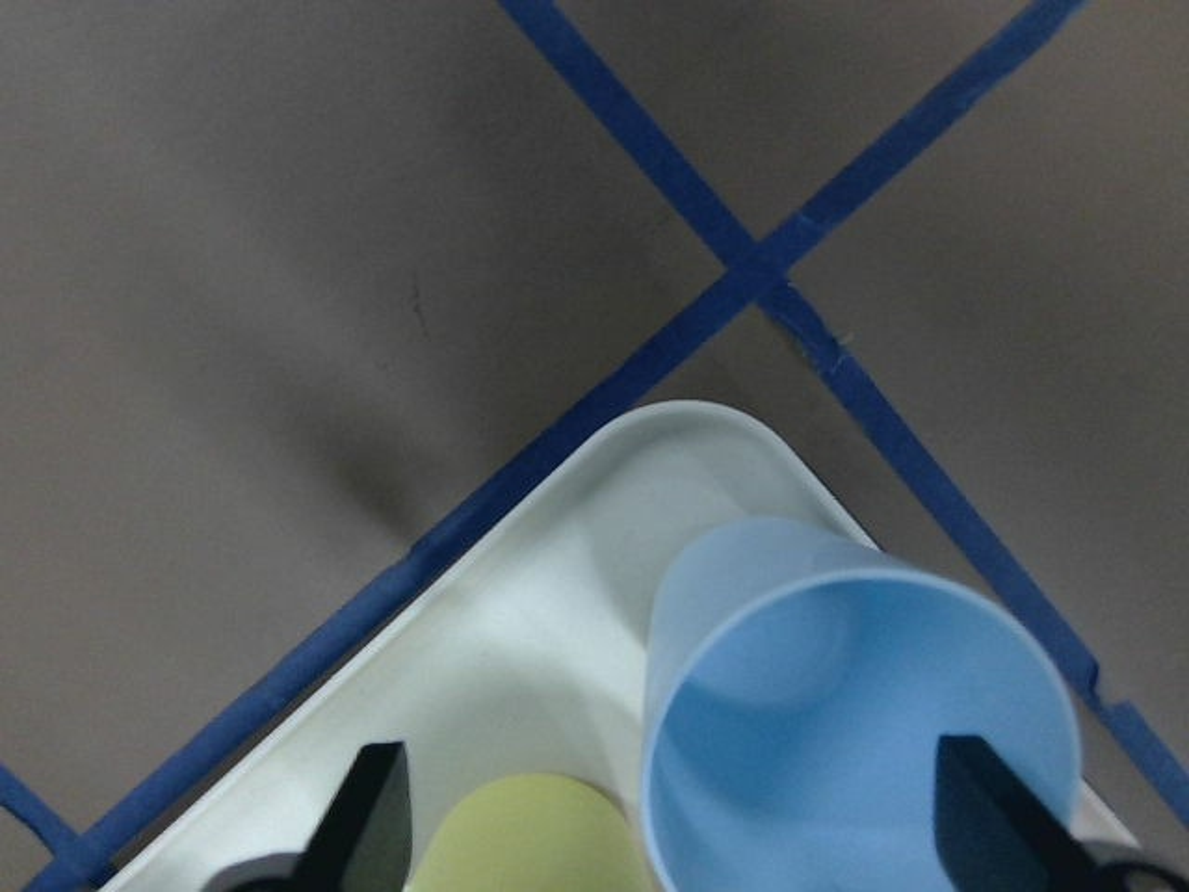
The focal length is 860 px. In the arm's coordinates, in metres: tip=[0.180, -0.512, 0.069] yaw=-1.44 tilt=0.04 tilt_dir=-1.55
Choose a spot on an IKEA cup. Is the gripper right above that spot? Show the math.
IKEA cup: pixel (814, 664)
Where the gripper would land: (666, 758)
Offset right in the picture: about 0.046 m
Offset up in the picture: about -0.008 m, ignoring height (the point only appears above the landing spot because of the viewpoint)
Picture right, in the arm's axes = (cos(yaw), sin(yaw)) = (cos(-1.44), sin(-1.44)) = (0.130, -0.991)
Picture up, in the arm's axes = (-sin(yaw), cos(yaw)) = (0.991, 0.130)
Move = offset right * picture right + offset up * picture up = 0.046 * (0.130, -0.991) + (-0.008) * (0.991, 0.130) = (-0.002, -0.047) m
Target = tip + move = (0.180, -0.512) + (-0.002, -0.047) = (0.178, -0.559) m
Length of the move = sqrt((-0.002)^2 + (-0.047)^2) = 0.047 m
Lined up (within 0.02 m)? 0.047 >= 0.02, so no
